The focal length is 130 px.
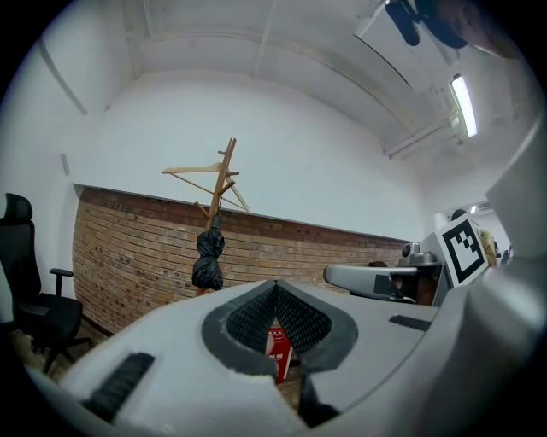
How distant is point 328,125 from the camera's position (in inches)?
49.22

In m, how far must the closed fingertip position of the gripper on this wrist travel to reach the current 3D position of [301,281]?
1.03

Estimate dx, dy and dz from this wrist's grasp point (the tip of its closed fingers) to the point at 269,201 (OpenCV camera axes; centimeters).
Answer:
(-3.6, -17.4, 80.4)

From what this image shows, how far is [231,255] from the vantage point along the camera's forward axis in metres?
0.89

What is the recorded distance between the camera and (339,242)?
3.797 feet

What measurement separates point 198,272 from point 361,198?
4.887 ft

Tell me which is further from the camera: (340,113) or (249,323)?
(340,113)

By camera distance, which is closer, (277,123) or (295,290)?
(295,290)

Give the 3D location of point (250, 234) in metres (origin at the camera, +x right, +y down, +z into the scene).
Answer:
(-0.170, 0.117, 0.946)

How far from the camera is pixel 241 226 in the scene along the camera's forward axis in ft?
3.07

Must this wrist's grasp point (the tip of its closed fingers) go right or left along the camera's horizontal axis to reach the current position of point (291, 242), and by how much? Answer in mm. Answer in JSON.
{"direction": "right", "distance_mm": 132}

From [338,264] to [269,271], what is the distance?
0.68 metres

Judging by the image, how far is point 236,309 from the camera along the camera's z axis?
0.06 metres

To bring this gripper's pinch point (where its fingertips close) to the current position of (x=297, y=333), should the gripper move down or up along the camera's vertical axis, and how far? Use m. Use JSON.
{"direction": "down", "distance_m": 0.026}

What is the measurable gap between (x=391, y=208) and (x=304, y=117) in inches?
62.03

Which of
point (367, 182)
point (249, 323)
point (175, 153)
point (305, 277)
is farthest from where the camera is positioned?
point (367, 182)

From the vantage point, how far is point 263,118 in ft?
3.35

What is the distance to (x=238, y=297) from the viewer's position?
0.254 ft

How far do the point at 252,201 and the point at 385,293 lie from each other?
0.85m

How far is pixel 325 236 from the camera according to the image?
1.12m

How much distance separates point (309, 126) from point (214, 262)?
1464 millimetres

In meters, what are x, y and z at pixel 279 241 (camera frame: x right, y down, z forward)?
(0.042, 0.183, 0.997)

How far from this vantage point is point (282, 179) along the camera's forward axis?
0.97 metres

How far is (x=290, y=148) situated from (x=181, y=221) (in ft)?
3.44

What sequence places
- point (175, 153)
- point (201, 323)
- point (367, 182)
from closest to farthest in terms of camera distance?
1. point (201, 323)
2. point (175, 153)
3. point (367, 182)

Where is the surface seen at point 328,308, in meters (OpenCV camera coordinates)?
(0.029, 0.048, 0.057)

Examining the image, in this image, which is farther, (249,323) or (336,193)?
(336,193)
